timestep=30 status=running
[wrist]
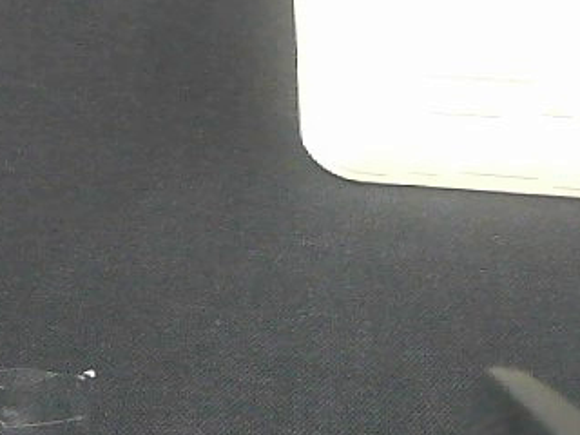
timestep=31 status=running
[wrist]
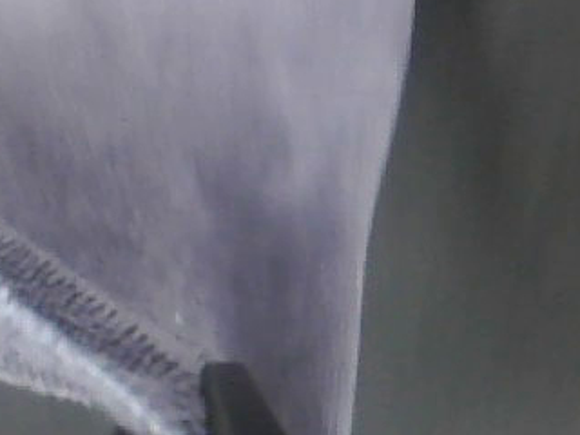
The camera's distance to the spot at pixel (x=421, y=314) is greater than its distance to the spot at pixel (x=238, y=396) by 247 millimeters.
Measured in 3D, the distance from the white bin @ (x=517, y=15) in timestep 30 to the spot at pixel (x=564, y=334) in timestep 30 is 150 millimeters.
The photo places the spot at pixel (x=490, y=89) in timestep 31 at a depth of 349 millimeters.
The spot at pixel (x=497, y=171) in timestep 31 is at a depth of 349 millimeters.
